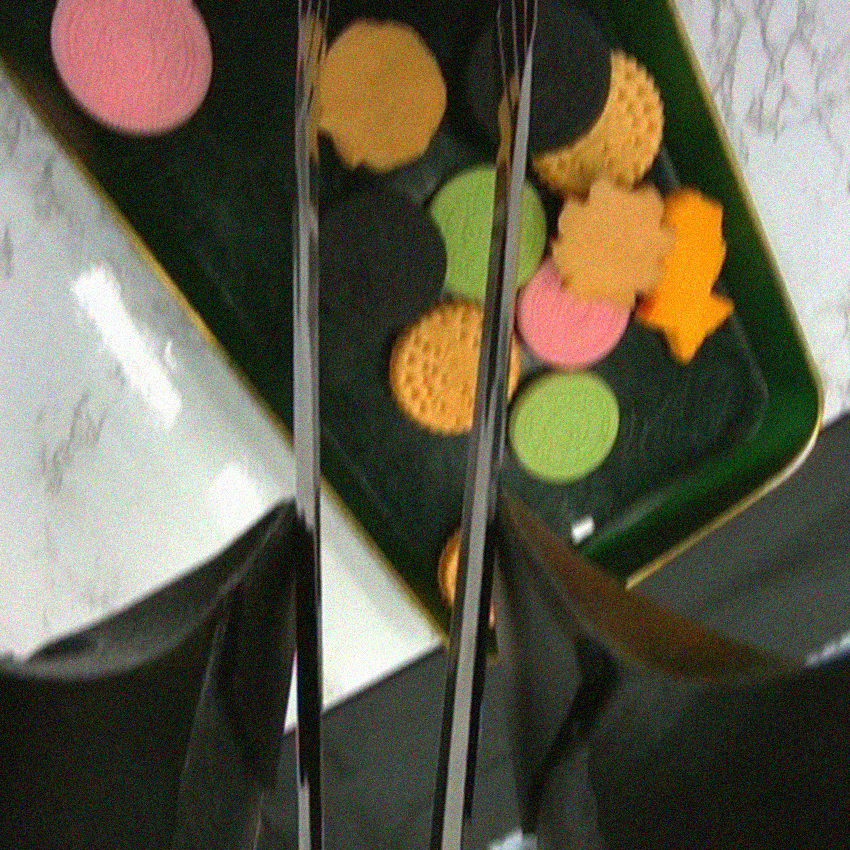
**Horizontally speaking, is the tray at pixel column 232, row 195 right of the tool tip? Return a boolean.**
False

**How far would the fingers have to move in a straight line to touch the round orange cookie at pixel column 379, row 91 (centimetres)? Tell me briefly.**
My estimate: 13.5 cm.

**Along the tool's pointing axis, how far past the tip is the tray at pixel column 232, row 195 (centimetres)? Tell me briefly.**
Something like 12.2 cm.

